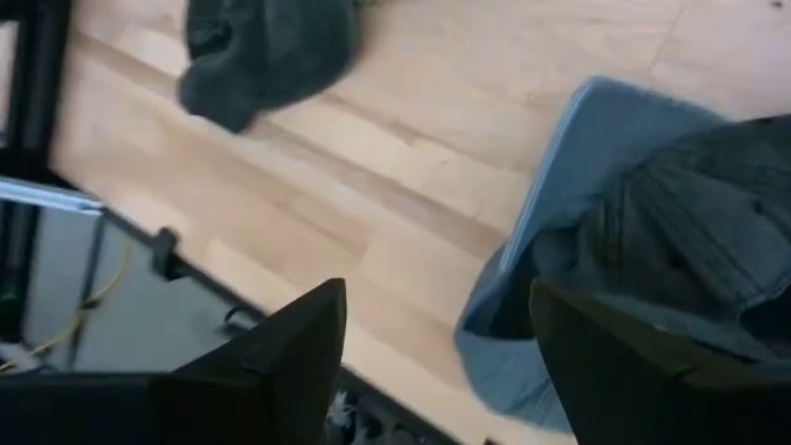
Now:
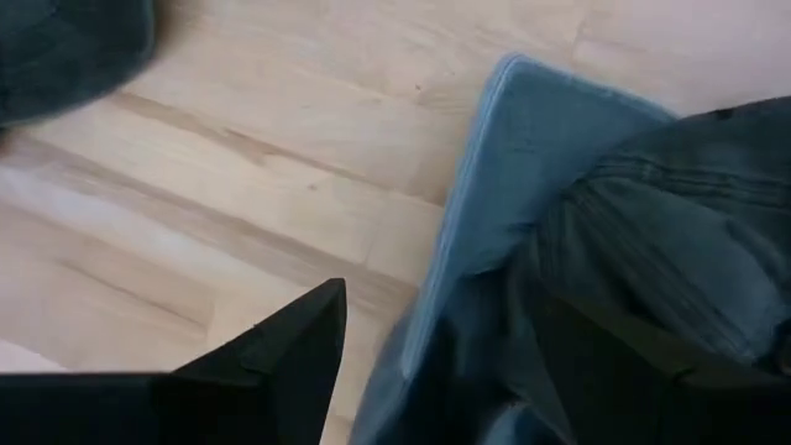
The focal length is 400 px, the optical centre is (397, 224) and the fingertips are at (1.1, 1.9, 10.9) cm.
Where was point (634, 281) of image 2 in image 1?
[673, 237]
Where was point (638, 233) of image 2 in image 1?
[679, 203]
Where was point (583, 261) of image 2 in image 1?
[637, 222]
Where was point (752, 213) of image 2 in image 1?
[782, 196]
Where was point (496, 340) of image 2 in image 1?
[565, 273]
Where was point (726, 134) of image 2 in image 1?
[765, 136]
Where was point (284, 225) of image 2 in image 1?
[423, 187]
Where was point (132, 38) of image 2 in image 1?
[339, 59]
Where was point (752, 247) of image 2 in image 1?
[776, 220]
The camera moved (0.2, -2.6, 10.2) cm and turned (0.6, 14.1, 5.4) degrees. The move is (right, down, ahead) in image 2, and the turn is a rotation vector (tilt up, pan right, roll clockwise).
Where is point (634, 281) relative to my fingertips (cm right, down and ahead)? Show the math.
Same point in image 1: (673, 237)
Lens distortion: small
Corrected for the turn = (673, 237) rotated by (-0.6, -14.1, -5.4) degrees = (547, 221)
Disparity in x = 547 - 634 = -87 px
Pixels from centre = 547 - 397 = 150 px
Depth = (focal length * move right - pixels from centre * move ahead) / disparity = (400 * 0.2 - 150 * 10.2) / (-87) = (80 - 1530) / (-87) = -1450 / (-87) = 16.7 cm
Right of the camera = (x - centre x) * depth / focal length = (634 - 397) * 16.7 / 400 = 9.9 cm
Down from the camera = (y - centre y) * depth / focal length = (281 - 224) * 16.7 / 400 = 2.4 cm
Offset = (right, down, depth) - fingertips = (9.9, 2.4, 16.7) - (1.1, 1.9, 10.9) = (8.8, 0.5, 5.8) cm
Would closing now pinch that exact spot? no
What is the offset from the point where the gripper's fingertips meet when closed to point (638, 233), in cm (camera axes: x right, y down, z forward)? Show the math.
Same point in image 1: (679, 203)
Lens distortion: small
Corrected for the turn = (679, 203) rotated by (-0.6, -14.1, -5.4) degrees = (549, 191)
Disparity in x = 549 - 638 = -89 px
Pixels from centre = 549 - 397 = 152 px
Depth = (focal length * move right - pixels from centre * move ahead) / disparity = (400 * 0.2 - 152 * 10.2) / (-89) = (80 - 1550.4) / (-89) = -1470.4 / (-89) = 16.5 cm
Right of the camera ~ 10.1 cm
Down from the camera ~ 0.3 cm
Offset = (right, down, depth) - fingertips = (10.1, 0.3, 16.5) - (1.1, 1.9, 10.9) = (9.0, -1.6, 5.6) cm
Would closing now pinch that exact spot? no
